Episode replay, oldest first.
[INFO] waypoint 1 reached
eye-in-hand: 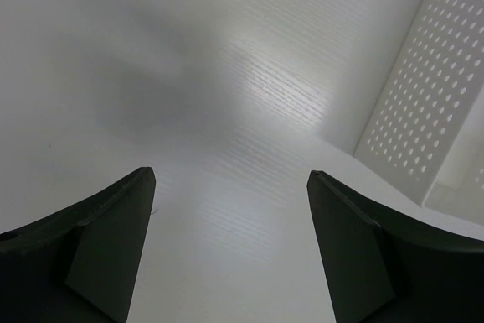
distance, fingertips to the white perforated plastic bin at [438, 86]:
17.2 centimetres
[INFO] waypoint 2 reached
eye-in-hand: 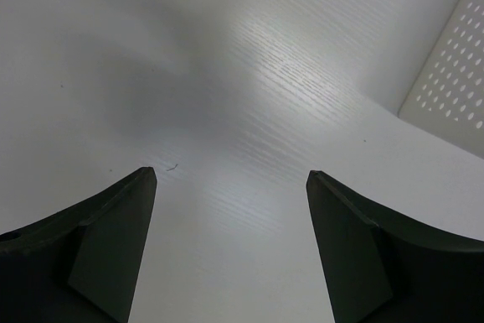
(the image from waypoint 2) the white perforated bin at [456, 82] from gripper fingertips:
17.7 centimetres
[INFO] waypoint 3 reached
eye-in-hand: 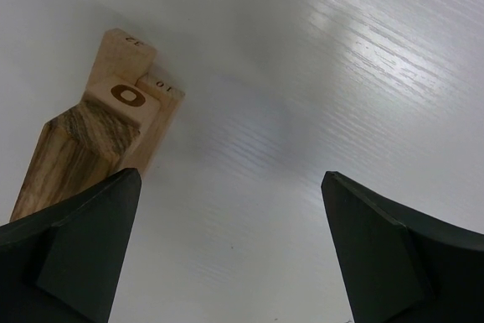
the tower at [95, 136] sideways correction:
5.3 centimetres to the left
